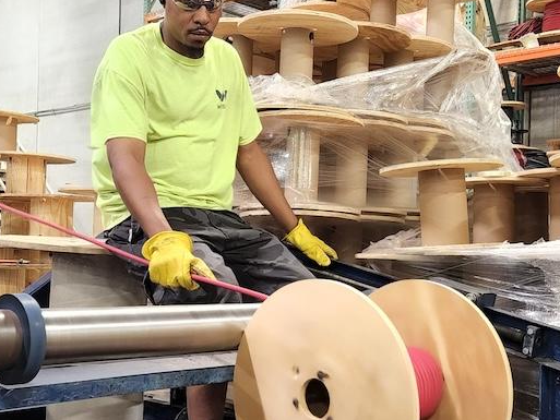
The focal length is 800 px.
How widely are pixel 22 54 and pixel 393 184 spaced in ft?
33.8

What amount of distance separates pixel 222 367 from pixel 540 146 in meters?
6.16

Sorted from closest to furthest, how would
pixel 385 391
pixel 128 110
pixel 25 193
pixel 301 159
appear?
pixel 385 391
pixel 128 110
pixel 301 159
pixel 25 193

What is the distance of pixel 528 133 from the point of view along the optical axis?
7.27m

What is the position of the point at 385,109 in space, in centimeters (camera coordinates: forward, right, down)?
(398, 52, -49)

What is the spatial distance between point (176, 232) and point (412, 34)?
2.51 meters

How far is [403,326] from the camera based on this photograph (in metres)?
1.90

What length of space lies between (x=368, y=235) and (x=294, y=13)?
135 cm

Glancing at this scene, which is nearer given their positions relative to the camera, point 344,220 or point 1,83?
point 344,220

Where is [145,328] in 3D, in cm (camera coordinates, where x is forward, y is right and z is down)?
(161, -27, 24)

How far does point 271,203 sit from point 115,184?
0.71 m

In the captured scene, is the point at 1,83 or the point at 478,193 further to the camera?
the point at 1,83

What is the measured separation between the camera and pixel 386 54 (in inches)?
185

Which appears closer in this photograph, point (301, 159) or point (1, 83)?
point (301, 159)

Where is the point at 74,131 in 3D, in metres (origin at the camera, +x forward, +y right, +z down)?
(12.13, -3.06, -1.16)

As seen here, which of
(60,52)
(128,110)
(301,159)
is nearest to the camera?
(128,110)

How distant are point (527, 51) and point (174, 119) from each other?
3.90 meters

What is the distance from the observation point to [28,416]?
154 inches

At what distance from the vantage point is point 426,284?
73.3 inches

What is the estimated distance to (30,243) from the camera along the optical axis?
11.1 ft

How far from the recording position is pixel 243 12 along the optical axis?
31.5 feet

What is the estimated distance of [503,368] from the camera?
168 cm

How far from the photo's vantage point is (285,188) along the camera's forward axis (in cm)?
391
